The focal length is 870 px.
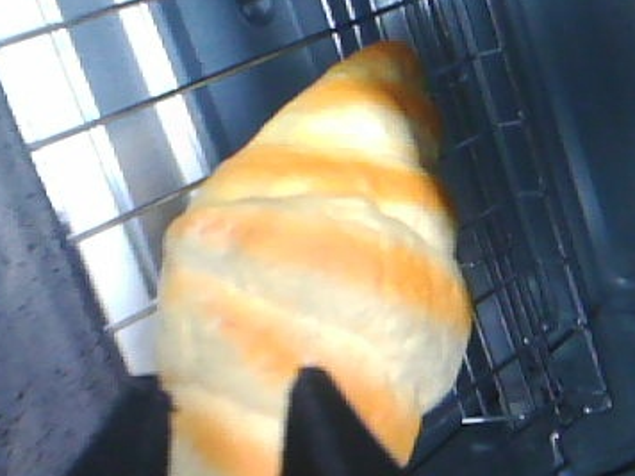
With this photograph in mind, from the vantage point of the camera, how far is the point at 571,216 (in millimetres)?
384

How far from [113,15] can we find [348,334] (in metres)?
0.111

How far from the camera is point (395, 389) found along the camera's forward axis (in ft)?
0.618

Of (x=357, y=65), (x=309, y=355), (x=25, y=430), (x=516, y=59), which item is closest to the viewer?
(x=309, y=355)

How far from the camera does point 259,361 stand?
184 millimetres

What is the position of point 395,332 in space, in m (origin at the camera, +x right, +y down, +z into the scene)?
(0.016, 0.020, 0.188)

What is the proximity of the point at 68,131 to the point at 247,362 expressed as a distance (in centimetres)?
8.5

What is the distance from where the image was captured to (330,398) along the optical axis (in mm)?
106

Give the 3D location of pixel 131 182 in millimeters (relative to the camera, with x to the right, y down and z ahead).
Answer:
(-51, -15, 236)

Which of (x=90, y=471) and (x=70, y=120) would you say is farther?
(x=70, y=120)

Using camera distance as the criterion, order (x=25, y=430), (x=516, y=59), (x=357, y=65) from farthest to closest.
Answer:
(x=516, y=59) → (x=25, y=430) → (x=357, y=65)

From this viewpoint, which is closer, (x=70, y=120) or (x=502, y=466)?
(x=70, y=120)

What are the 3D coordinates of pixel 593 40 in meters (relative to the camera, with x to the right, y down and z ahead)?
(0.106, -0.077, 0.349)

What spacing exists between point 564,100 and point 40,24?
0.226 metres

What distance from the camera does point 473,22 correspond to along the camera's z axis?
0.338 metres

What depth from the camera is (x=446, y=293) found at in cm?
19.6

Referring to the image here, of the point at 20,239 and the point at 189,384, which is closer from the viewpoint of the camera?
the point at 189,384

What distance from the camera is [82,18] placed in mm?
224

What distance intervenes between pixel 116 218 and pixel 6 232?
58mm

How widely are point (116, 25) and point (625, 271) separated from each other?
9.97 inches

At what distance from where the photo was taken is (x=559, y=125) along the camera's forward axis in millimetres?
371

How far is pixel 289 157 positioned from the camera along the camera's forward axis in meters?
0.185

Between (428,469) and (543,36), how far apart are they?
17.5 cm
